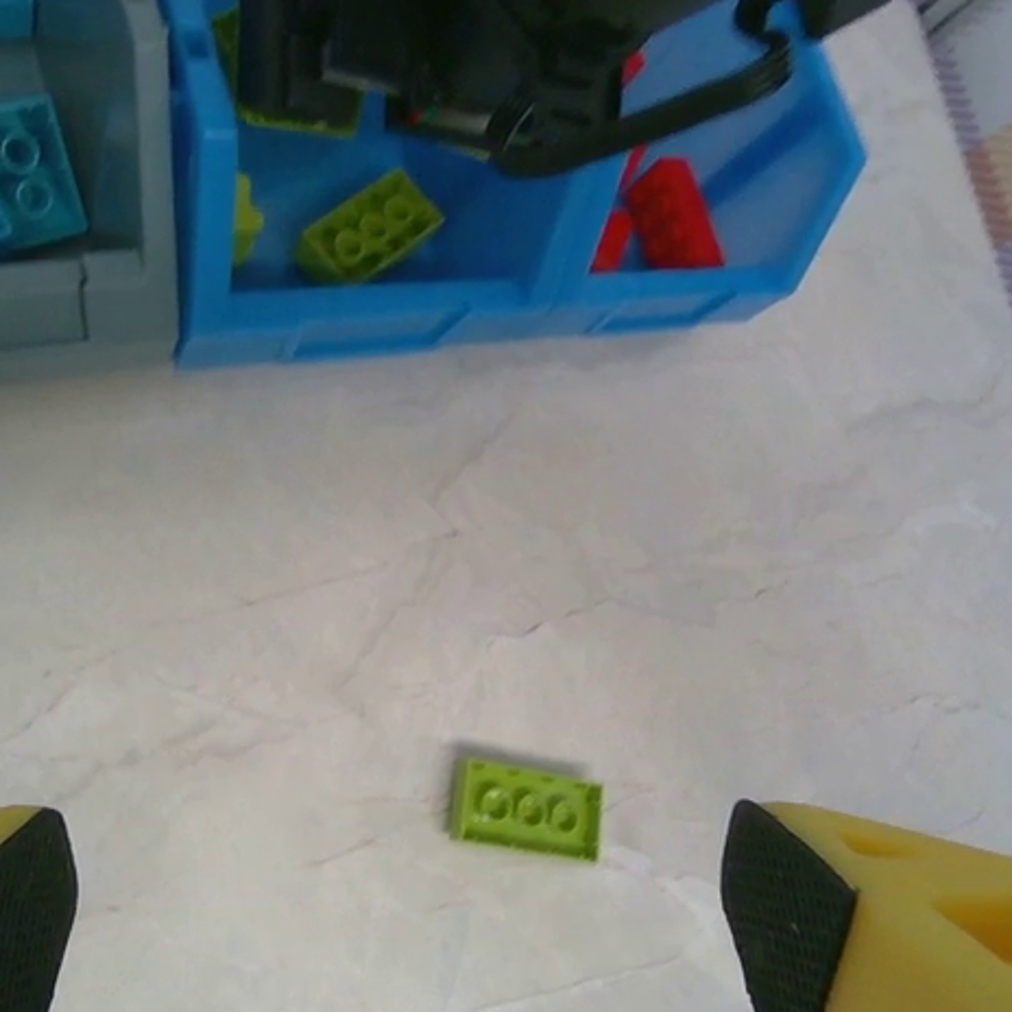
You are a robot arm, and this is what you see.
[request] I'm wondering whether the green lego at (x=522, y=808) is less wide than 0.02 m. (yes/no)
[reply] no
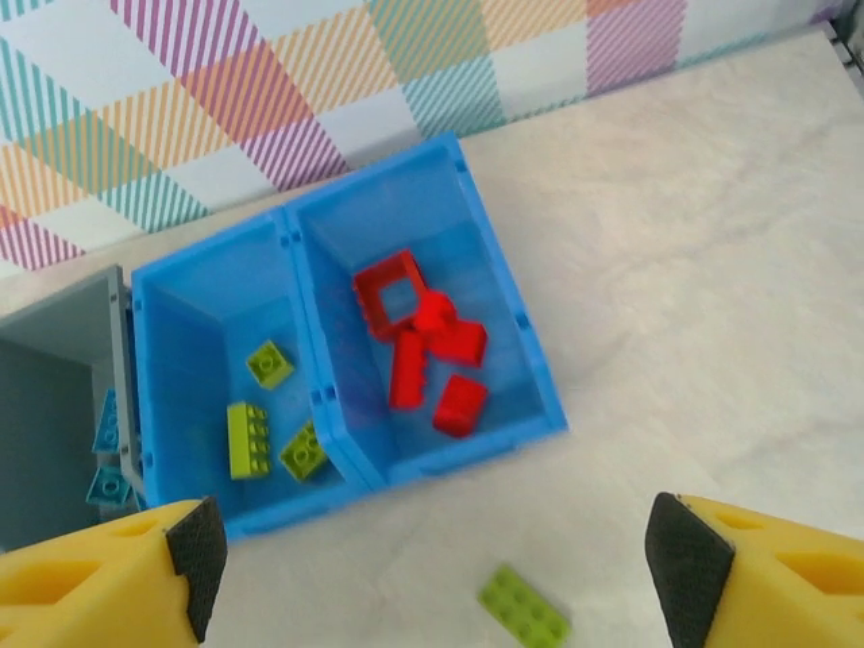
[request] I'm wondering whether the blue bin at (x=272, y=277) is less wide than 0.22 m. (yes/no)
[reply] no
